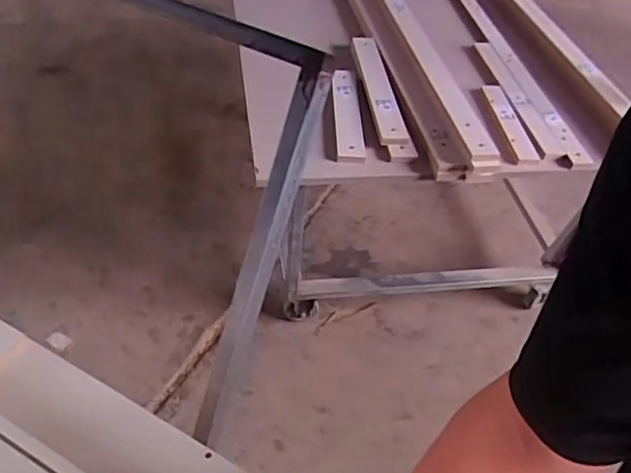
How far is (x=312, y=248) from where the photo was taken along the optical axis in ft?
6.624

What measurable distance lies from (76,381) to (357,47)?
111.2cm

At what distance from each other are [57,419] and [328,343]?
0.967m

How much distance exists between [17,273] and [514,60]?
160.4 centimetres

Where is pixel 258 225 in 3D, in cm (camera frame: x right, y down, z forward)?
(-8.0, -1.6, 80.7)

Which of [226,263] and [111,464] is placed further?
[226,263]

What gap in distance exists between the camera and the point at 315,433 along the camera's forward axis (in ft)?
4.732

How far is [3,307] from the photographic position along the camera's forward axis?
178.5 centimetres

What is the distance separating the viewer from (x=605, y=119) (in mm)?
1505

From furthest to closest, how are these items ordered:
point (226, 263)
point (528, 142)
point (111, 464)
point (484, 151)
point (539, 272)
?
point (226, 263)
point (539, 272)
point (528, 142)
point (484, 151)
point (111, 464)

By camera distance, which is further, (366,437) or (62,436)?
(366,437)

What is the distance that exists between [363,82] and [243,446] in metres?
0.964

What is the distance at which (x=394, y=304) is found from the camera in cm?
177.8

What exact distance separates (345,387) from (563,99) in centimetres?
93.6

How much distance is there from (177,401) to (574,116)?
1240 millimetres

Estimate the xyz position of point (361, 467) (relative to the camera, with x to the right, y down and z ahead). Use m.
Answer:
(0.112, 0.562, 1.410)

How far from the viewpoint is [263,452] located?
4.593 feet

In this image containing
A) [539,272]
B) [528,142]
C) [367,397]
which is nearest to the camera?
[528,142]

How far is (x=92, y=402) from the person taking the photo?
81.1cm

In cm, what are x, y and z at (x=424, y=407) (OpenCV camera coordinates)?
(28.8, 45.3, 153.8)

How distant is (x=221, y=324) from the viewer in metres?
1.699

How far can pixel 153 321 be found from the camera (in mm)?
1699

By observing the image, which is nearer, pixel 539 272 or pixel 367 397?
pixel 367 397
